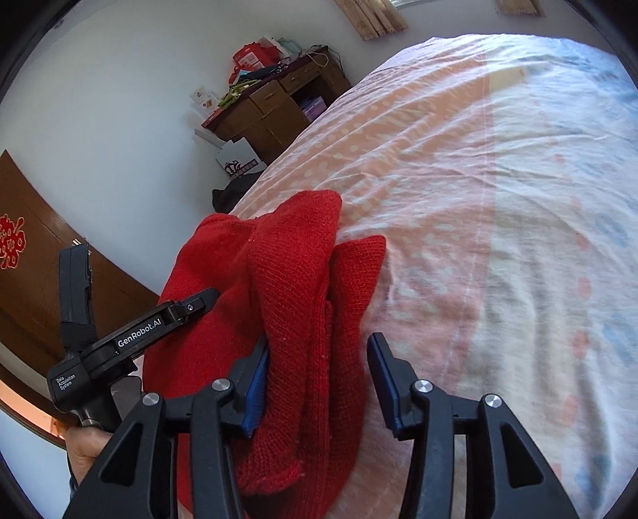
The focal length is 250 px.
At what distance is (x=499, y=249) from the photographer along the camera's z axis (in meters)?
0.118

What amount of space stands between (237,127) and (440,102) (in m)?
1.409

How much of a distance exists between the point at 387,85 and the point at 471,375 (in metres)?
0.486

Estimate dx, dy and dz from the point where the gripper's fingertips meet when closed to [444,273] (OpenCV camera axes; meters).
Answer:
(0.070, -0.037, 0.004)

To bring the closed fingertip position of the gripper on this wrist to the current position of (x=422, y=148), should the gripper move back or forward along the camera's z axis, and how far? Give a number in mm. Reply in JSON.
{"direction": "forward", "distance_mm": 64}

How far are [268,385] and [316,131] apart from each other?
42.4 centimetres

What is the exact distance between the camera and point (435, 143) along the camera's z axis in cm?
18.9

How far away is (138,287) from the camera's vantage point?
124.1 centimetres

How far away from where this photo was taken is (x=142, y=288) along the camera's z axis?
126.2 cm

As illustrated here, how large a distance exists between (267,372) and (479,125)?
27.8 cm

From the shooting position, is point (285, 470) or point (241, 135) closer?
point (285, 470)

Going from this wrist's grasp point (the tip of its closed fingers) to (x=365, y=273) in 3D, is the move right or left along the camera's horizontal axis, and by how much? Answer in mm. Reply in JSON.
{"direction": "right", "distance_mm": 22}

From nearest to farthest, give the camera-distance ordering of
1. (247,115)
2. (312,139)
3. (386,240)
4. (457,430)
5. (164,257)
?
(457,430), (386,240), (312,139), (247,115), (164,257)

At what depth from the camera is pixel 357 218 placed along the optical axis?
189 millimetres

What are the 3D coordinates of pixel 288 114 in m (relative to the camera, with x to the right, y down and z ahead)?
(-0.228, -1.071, 1.404)

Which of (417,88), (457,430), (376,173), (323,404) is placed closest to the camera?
(457,430)

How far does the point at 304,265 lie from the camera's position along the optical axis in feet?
0.377

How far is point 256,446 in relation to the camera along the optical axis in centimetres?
7.7

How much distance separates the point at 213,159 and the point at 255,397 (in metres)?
1.862

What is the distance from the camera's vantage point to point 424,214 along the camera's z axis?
160mm

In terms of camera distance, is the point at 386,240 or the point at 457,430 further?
the point at 386,240

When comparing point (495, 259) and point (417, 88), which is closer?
point (495, 259)

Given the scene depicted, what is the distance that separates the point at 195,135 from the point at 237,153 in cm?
43.3

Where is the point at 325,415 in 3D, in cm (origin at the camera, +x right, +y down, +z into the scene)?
(0.2, 6.2, 9.7)

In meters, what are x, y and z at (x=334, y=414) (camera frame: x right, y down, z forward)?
(0.006, 0.067, 0.106)

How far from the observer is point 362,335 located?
0.456 feet

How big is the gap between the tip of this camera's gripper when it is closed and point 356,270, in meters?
0.043
